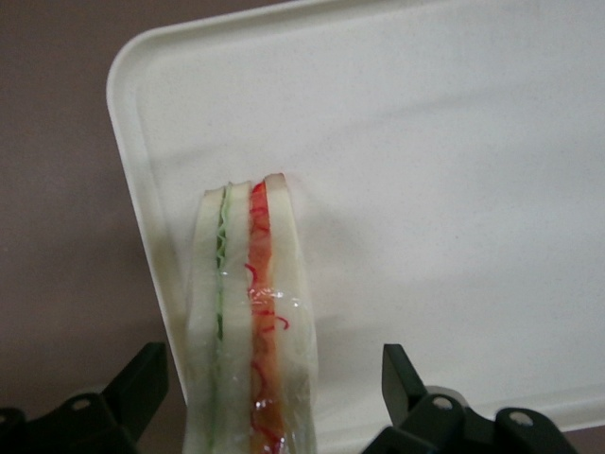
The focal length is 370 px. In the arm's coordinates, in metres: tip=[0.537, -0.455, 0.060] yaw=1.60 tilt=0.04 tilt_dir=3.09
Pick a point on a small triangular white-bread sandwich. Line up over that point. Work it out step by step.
Small triangular white-bread sandwich: at (253, 313)
Going straight down, the gripper lands at: (277, 349)
Error right in the image ≈ -0.009 m
Error up in the image ≈ 0.018 m
Image right, in the arm's axes = (cos(yaw), sin(yaw)) = (cos(1.60), sin(1.60)) = (-0.029, 1.000)
Image up, in the arm's axes = (-sin(yaw), cos(yaw)) = (-1.000, -0.029)
Move = error right * image right + error up * image up = -0.009 * (-0.029, 1.000) + 0.018 * (-1.000, -0.029) = (-0.018, -0.010) m
New position = tip + move = (0.537, -0.455) + (-0.018, -0.010) = (0.519, -0.465) m
Distance to move = sqrt((-0.018)^2 + (-0.010)^2) = 0.021 m
Lined up already (within 0.02 m)? 0.021 >= 0.02, so no
